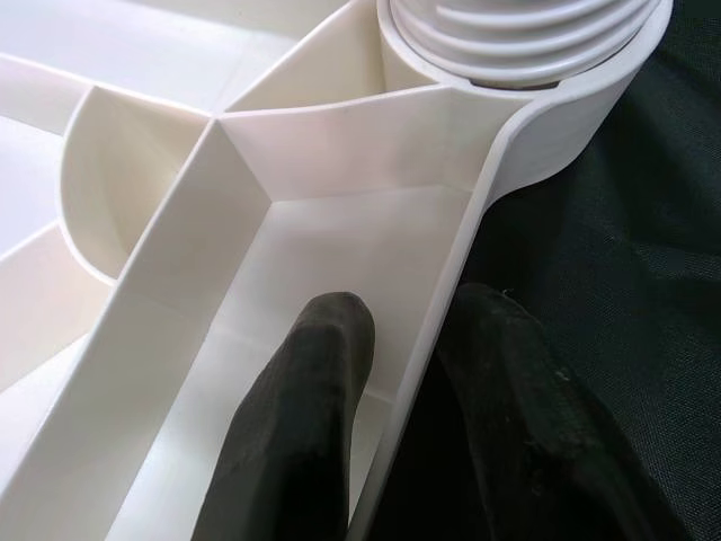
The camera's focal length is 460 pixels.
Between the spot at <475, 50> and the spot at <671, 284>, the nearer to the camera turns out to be the spot at <475, 50>.
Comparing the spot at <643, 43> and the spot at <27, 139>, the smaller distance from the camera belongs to the spot at <643, 43>.
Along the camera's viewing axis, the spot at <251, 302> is 123mm out.
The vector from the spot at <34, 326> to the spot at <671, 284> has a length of 156mm.
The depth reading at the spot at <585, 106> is 86mm.
